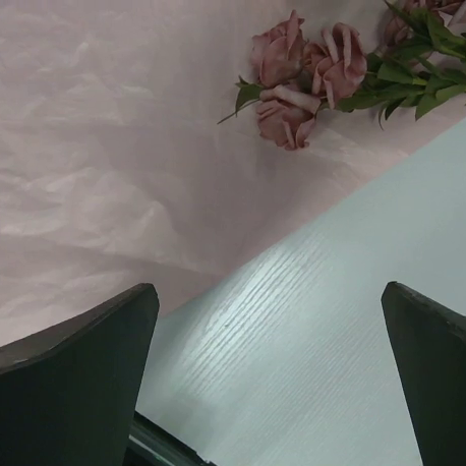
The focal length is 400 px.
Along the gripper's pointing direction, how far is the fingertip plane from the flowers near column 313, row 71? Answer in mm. 178 mm
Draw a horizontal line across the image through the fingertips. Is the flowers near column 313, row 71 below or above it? Above
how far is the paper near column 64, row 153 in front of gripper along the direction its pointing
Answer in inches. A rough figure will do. 6 in
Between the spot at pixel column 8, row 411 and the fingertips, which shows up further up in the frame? The fingertips
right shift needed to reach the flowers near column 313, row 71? Yes
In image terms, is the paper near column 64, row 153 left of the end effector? Yes
